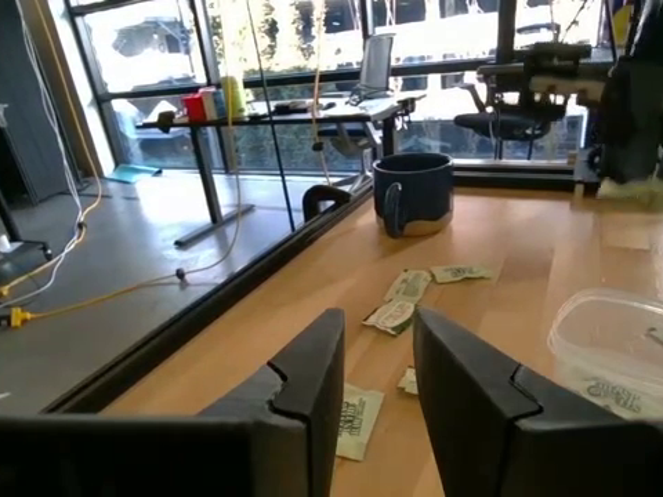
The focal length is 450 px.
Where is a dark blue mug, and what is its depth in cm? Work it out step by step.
Location: (410, 174)
Opposite edges: (375, 196), (452, 196)
Size in the image = 452 - 375 = 77 px
True size ≈ 10.1 cm
Depth = focal length · true size / size in the image = 450 · 10.1 / 77 = 59.0 cm
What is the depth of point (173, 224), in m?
3.451
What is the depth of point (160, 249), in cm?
302.8
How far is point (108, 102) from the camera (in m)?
4.396
